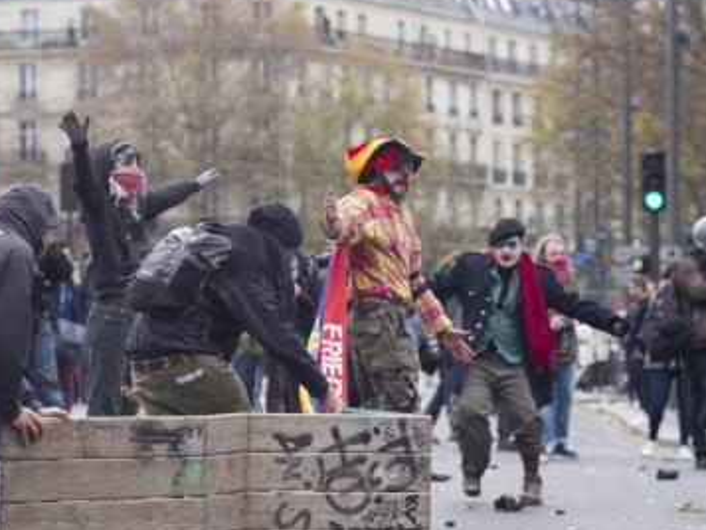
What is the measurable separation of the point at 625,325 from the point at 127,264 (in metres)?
2.76

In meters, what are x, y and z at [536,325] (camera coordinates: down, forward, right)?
(0.35, 13.95, 1.08)

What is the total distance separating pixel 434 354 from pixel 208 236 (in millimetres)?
5148

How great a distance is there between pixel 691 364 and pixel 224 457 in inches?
346

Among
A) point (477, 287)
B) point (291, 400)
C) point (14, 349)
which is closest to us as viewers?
point (14, 349)

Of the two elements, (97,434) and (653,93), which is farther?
(653,93)

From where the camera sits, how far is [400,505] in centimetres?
1034

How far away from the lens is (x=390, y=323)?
12.0m

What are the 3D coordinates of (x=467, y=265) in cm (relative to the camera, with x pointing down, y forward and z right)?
(1, 1400, 67)

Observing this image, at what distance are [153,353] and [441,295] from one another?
13.0ft

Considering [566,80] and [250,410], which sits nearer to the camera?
[250,410]

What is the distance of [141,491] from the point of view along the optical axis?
965 cm

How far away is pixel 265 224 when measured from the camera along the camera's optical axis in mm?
10695

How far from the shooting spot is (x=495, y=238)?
14.0 m

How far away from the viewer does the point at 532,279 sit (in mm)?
13923

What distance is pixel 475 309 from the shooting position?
14.0m

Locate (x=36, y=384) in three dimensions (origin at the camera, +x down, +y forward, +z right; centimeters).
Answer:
(84, 1676, -222)

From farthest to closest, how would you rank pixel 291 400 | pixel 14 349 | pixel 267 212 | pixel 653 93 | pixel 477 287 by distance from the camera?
1. pixel 653 93
2. pixel 291 400
3. pixel 477 287
4. pixel 267 212
5. pixel 14 349

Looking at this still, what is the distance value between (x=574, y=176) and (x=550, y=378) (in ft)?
170

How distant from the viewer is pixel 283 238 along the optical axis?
421 inches

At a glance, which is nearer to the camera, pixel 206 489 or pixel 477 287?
pixel 206 489

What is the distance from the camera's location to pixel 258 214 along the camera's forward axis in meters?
10.8

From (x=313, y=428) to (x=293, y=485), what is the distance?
26 cm
